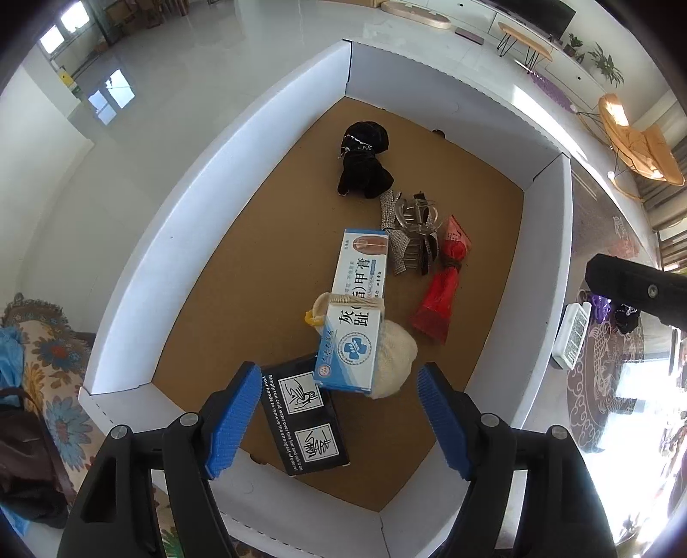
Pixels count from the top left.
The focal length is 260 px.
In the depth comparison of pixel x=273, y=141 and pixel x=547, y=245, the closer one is pixel x=547, y=245.
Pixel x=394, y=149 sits 11.2 inches from the camera.
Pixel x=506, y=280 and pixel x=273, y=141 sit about 11.8 inches from each other.
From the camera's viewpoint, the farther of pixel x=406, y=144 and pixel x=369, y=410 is pixel x=406, y=144.
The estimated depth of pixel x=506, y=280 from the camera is 10.3 inches.
